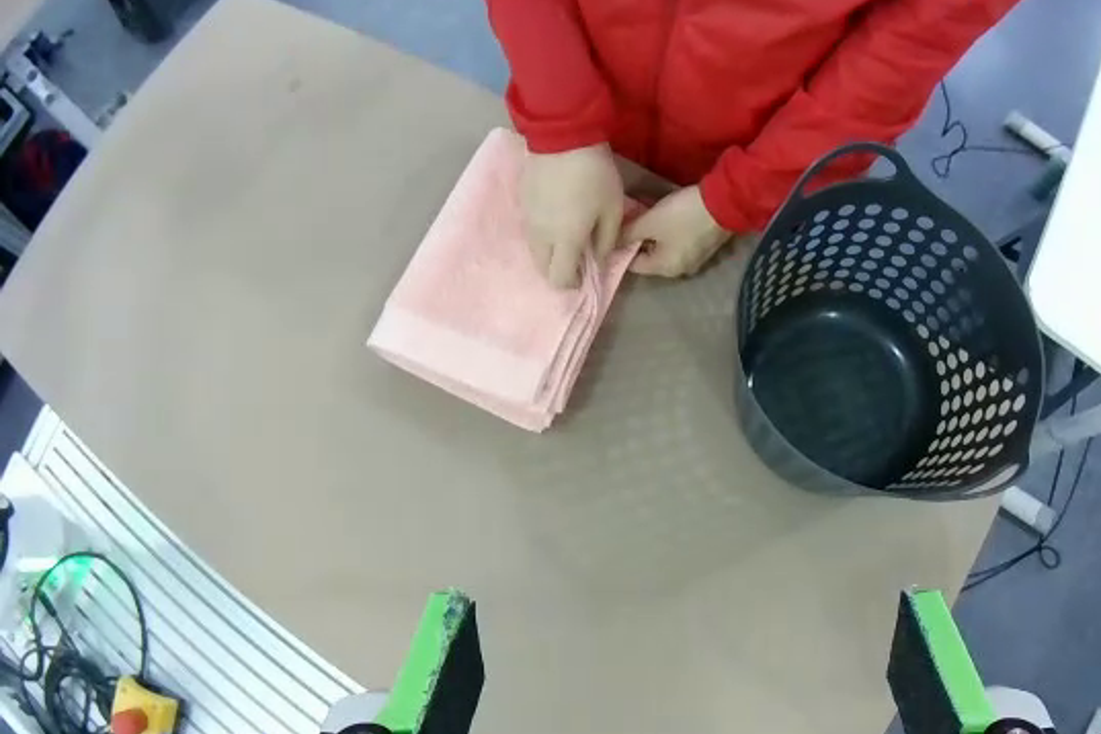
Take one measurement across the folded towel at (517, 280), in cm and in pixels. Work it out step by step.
Physical size: about 18.6 cm
Edge pixels: (426, 235), (601, 322)
Size in pixels = sqrt((601 - 426)^2 + (322 - 235)^2) = 195 px
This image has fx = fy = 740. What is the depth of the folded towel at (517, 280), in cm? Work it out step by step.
Depth = focal length * physical size / size in pixels = 740 * 18.6 / 195 = 70.6 cm
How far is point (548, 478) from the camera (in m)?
0.69
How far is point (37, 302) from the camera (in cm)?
71.2
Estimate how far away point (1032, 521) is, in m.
1.60
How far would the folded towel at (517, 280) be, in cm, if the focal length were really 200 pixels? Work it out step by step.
Depth = focal length * physical size / size in pixels = 200 * 18.6 / 195 = 19.1 cm
